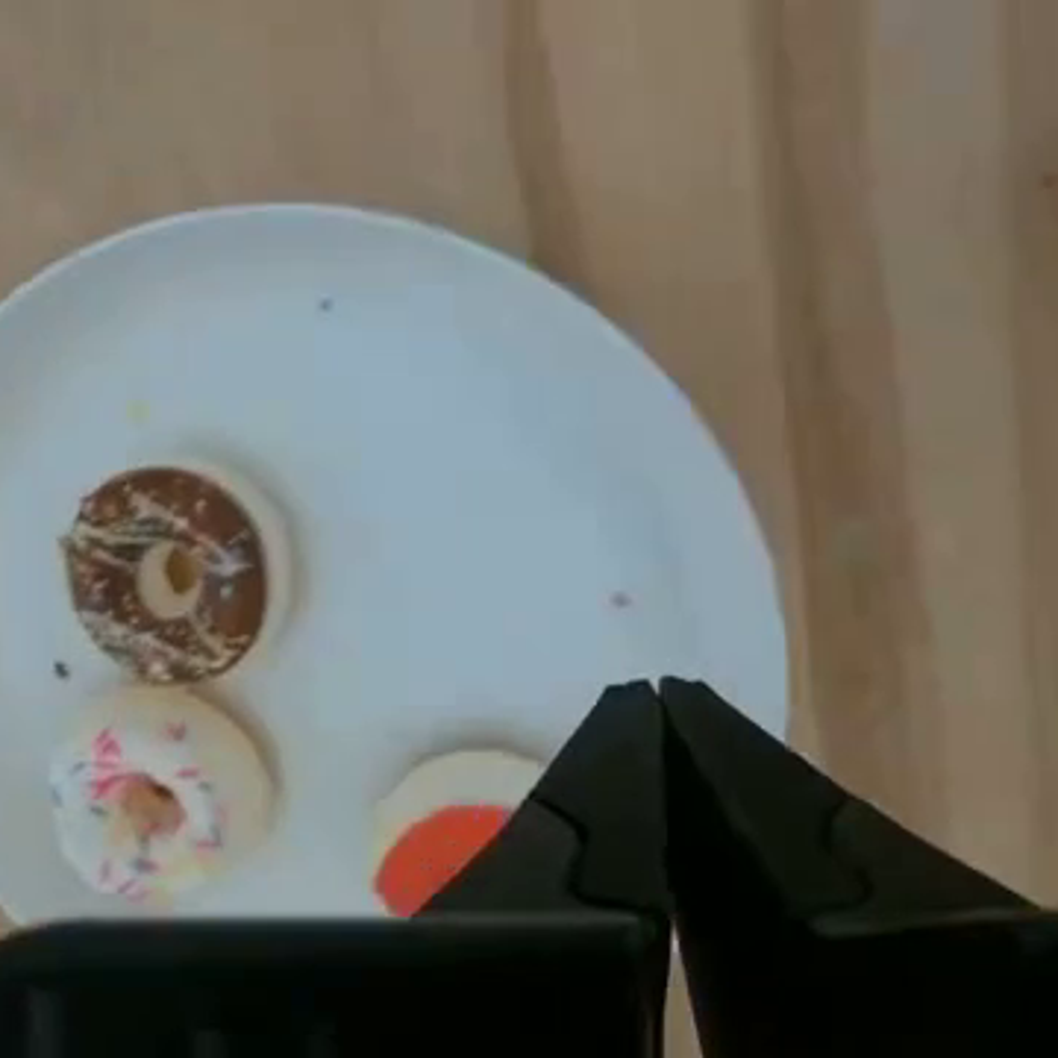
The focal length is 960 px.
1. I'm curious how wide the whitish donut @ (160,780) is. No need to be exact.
47 millimetres
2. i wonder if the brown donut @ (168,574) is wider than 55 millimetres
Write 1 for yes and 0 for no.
0
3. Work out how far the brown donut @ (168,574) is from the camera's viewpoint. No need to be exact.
196 millimetres
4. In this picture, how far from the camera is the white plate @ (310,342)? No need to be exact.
198 millimetres
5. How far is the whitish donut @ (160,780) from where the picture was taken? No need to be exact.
209 millimetres
